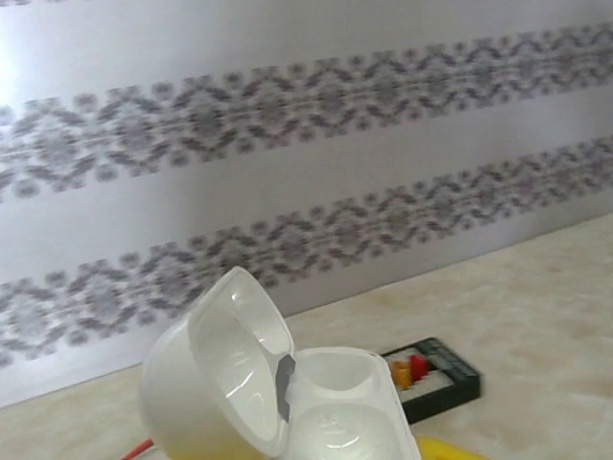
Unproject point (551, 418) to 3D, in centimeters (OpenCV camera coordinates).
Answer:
(16.6, 12.7, 34.2)

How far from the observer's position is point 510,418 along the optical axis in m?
0.348

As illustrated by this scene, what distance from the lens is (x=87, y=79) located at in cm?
42.9

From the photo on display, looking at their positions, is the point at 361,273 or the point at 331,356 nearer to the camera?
the point at 331,356

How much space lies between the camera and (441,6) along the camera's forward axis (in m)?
0.530

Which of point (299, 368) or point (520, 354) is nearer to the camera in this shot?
point (299, 368)

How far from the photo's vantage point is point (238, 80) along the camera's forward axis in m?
0.474

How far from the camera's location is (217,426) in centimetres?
6.2

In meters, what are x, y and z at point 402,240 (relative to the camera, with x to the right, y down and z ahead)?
(0.104, 0.012, 0.575)

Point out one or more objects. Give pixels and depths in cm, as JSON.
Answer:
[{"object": "upright white charging case", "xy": [343, 445], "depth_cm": 7.5}]

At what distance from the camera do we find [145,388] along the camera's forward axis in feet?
0.216

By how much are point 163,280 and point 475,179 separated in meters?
0.351

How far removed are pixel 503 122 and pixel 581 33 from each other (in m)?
0.141

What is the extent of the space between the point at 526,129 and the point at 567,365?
1.013 feet

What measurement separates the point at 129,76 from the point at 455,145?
12.99 inches

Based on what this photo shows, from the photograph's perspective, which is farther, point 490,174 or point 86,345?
point 490,174

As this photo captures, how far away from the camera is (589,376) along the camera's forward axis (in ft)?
1.242

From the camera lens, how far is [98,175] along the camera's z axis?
0.448m
